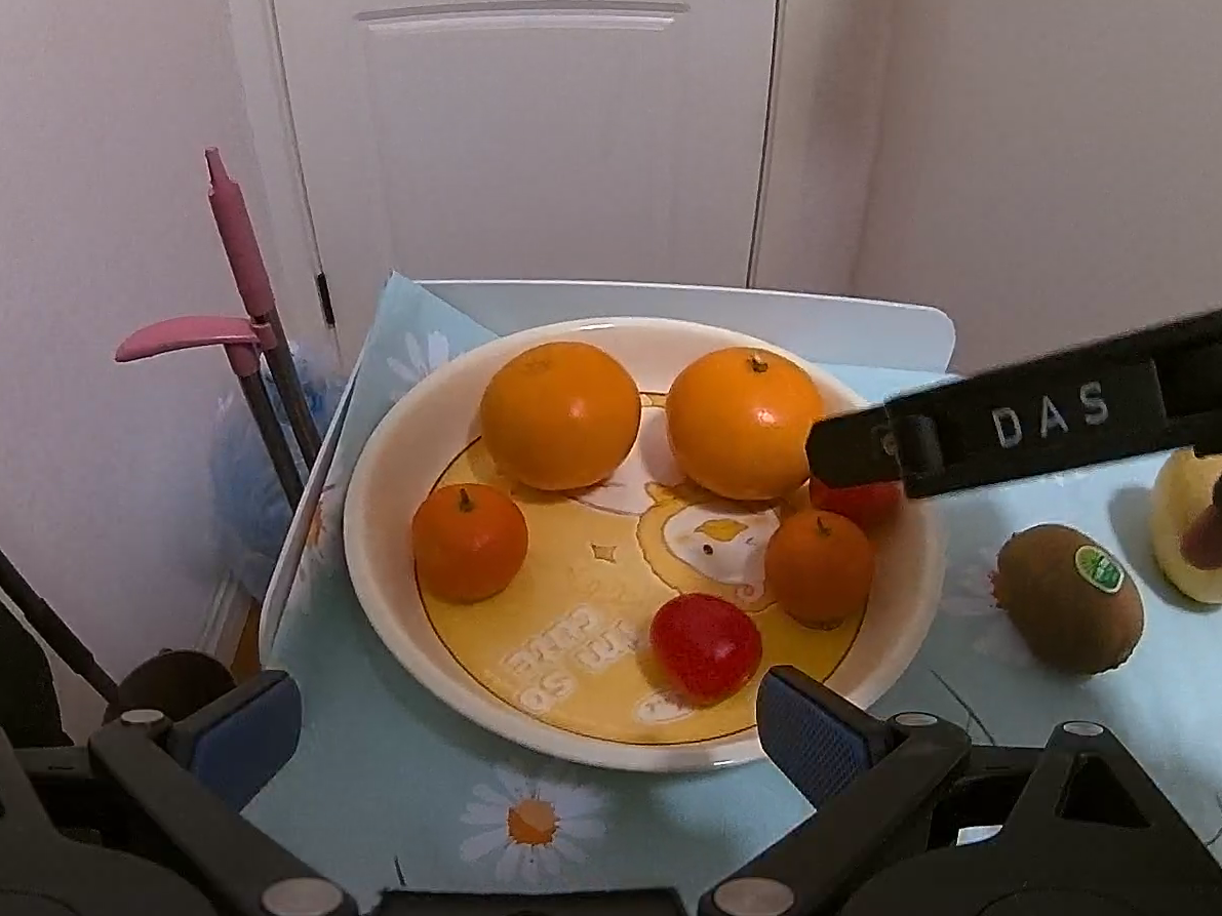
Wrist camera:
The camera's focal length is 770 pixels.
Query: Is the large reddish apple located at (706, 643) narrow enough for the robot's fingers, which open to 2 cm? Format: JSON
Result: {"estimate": false}
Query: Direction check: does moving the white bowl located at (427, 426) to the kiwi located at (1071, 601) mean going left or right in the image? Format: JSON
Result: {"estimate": "right"}
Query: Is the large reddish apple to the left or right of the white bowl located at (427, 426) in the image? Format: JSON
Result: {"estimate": "right"}
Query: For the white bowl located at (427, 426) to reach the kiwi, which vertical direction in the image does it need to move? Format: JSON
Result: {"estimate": "down"}
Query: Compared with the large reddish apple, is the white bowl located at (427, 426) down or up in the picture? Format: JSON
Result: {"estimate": "up"}
